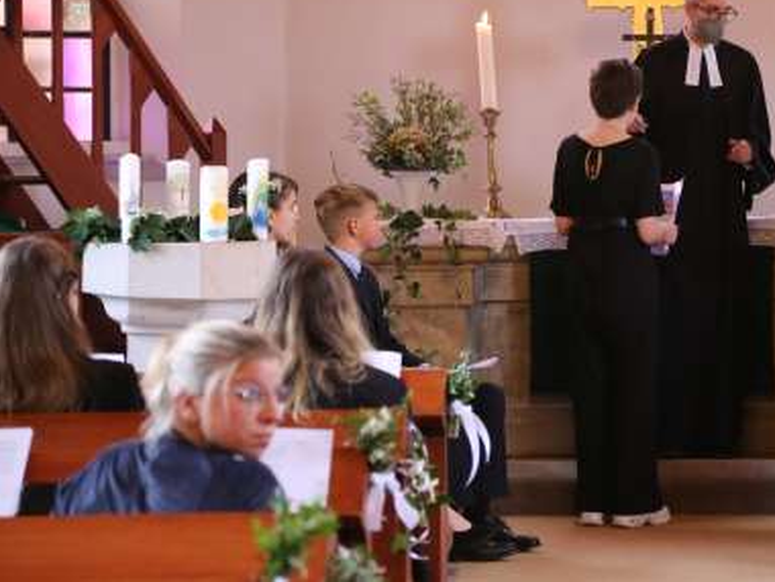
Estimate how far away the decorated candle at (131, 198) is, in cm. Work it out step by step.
Endpoints: (127, 152), (127, 244)
Real span ≈ 30.2 cm
Span in pixels = 244 − 152 = 92 px
Focal length ≈ 2110 px
Depth = focal length × real span ÷ span in pixels = 2110 × 30.2 ÷ 92 = 692.6 cm
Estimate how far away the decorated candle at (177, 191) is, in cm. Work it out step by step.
Endpoints: (178, 158), (177, 216)
Real span ≈ 20.3 cm
Span in pixels = √((178 − 177)² + (216 − 158)²) = 58 px
Depth = focal length × real span ÷ span in pixels = 2110 × 20.3 ÷ 58 = 738.5 cm
